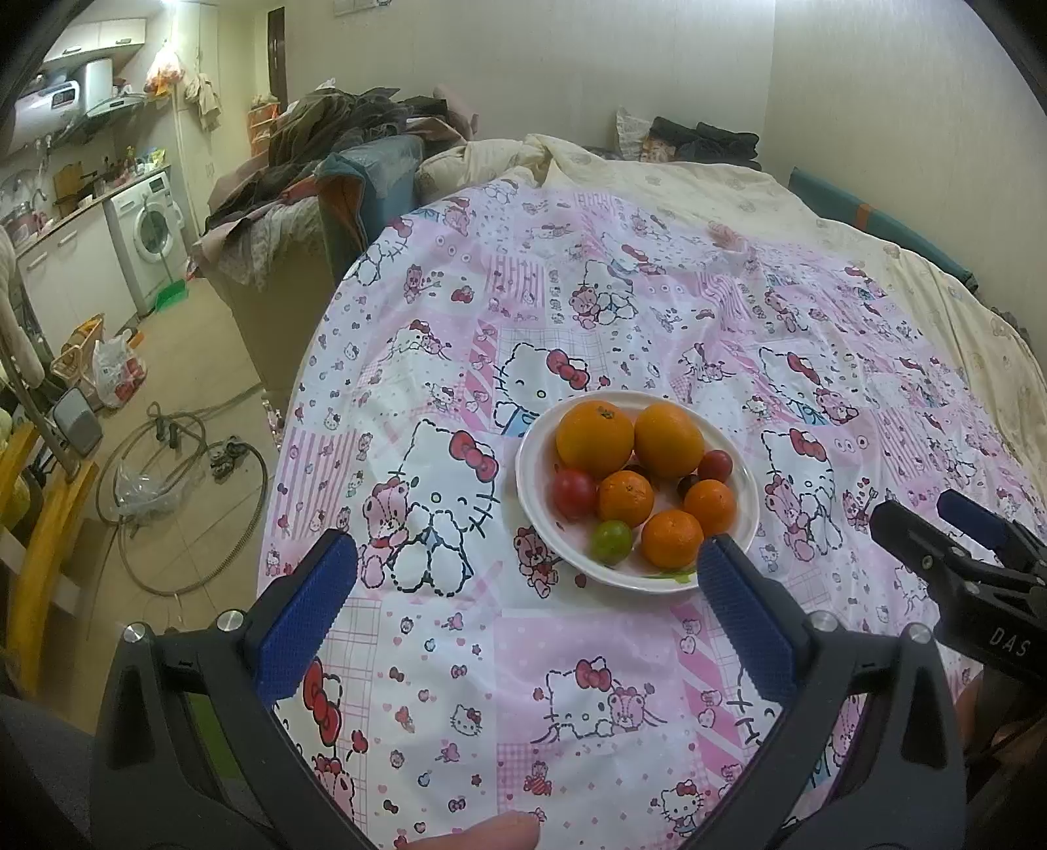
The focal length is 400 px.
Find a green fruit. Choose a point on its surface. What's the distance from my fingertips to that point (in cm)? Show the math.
Where the fingertips would meet: pixel (525, 524), depth ≈ 13.1 cm
Green fruit: pixel (611, 539), depth ≈ 25.4 cm
Forward = object depth − fingertip depth = 25.4 − 13.1 = 12.3 cm
Right of the fingertips ≈ 5.7 cm
Down from the fingertips ≈ 4.5 cm
Total distance = √(forward² + right² + down²) = √(12.3² + 5.7² + 4.5²) = 14.3 cm
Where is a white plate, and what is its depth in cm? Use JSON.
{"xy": [533, 480], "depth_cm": 29.4}
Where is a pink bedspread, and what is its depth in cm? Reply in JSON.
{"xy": [589, 314], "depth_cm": 48.8}
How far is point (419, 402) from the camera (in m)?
0.328
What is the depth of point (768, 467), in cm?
31.9
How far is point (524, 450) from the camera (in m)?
0.307
